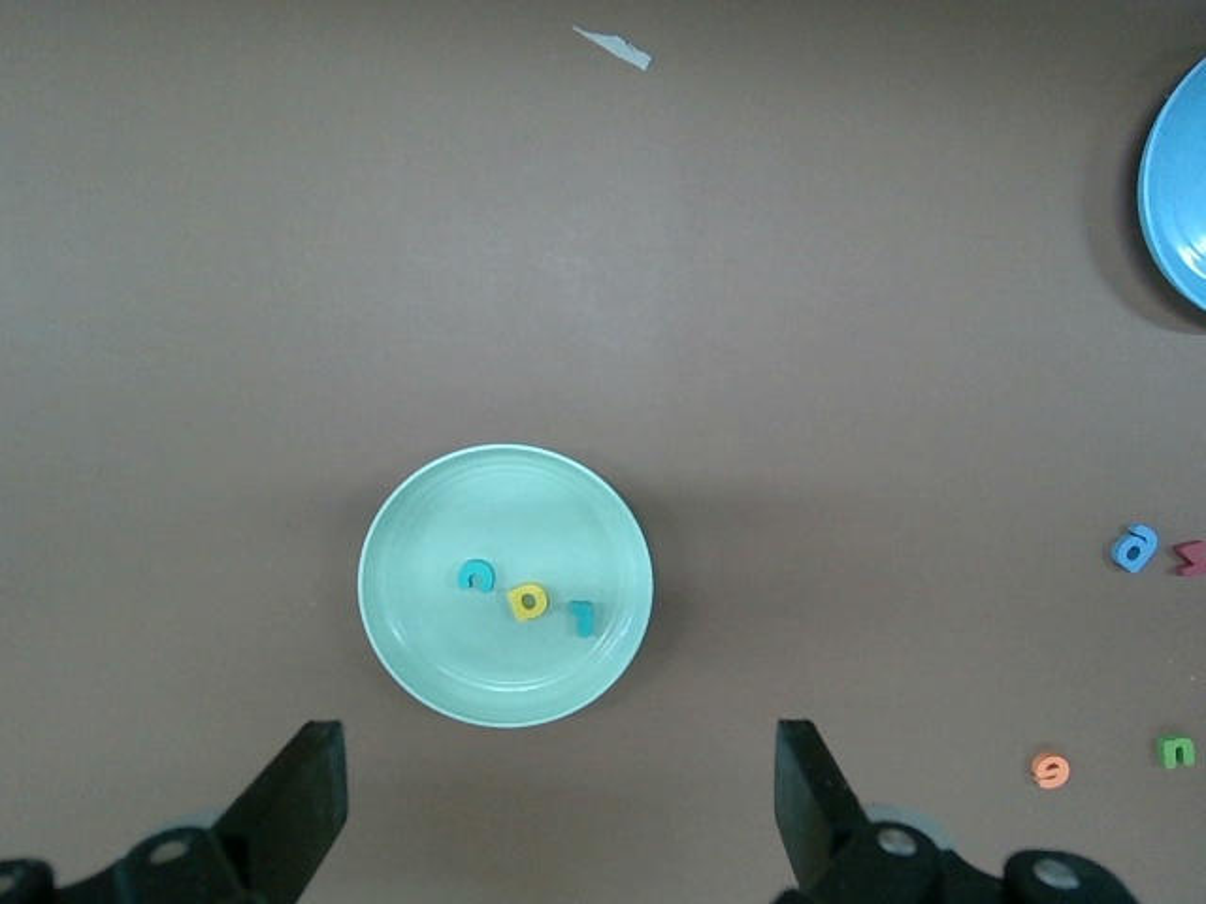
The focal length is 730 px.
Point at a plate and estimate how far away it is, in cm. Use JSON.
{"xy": [521, 509], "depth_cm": 50.6}
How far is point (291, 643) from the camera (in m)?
0.517
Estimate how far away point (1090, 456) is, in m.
0.524
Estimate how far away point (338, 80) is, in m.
0.472
